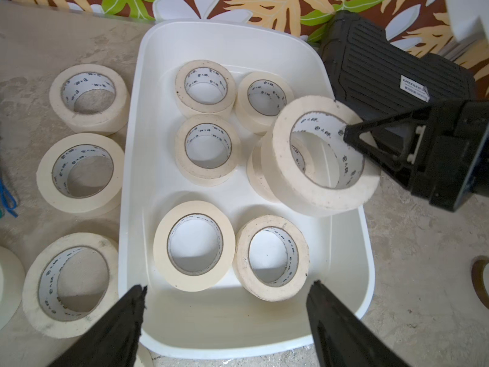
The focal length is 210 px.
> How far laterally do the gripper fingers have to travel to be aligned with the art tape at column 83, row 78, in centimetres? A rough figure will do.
From here, 25 centimetres to the left.
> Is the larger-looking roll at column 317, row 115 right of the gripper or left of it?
I'd say right.
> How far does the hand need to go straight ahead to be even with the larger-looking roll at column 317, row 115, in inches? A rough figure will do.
The larger-looking roll at column 317, row 115 is 6 inches ahead.
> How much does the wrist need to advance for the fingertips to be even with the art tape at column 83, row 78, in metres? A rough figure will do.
Looks like 0.33 metres.
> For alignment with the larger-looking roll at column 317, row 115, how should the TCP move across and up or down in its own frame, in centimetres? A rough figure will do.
Shift 9 centimetres to the right and 5 centimetres up.
